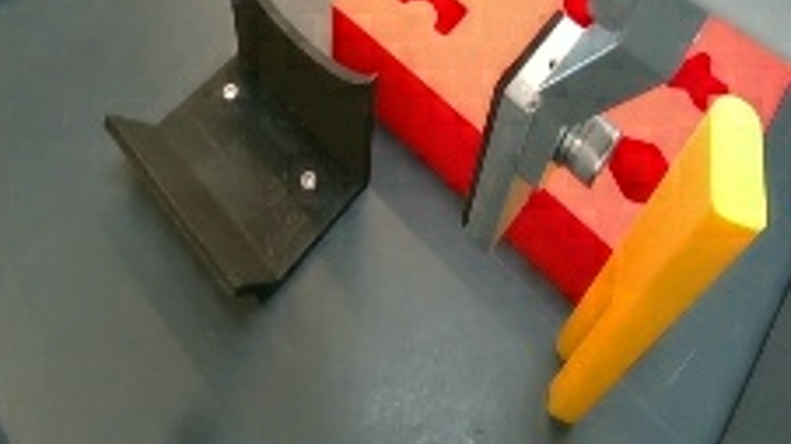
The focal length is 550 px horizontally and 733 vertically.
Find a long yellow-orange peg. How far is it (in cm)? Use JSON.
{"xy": [708, 208], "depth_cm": 16.4}
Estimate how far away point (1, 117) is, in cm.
36.6
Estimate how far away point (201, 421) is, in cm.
28.2
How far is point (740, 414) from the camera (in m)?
0.27
